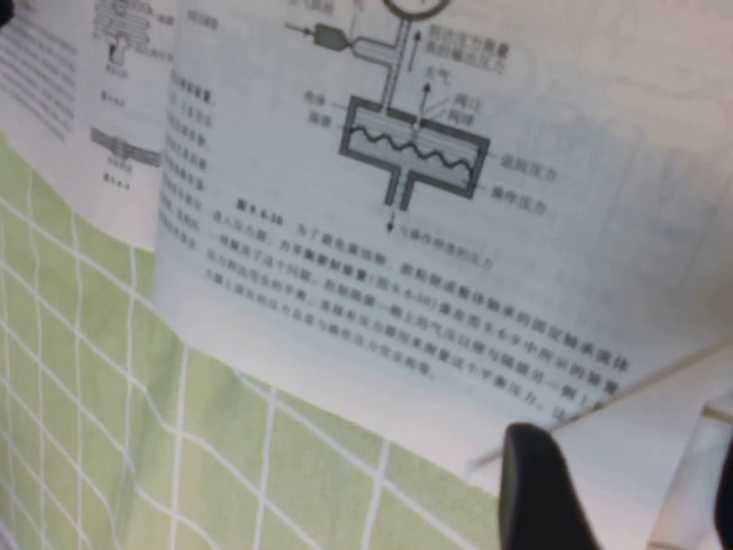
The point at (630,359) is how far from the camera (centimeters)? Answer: 13.4 centimeters.
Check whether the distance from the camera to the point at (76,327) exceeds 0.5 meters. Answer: No.
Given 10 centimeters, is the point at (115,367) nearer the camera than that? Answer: No.
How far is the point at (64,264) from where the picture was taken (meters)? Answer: 0.334 meters.
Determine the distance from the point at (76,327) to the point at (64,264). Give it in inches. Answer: 1.2 inches.
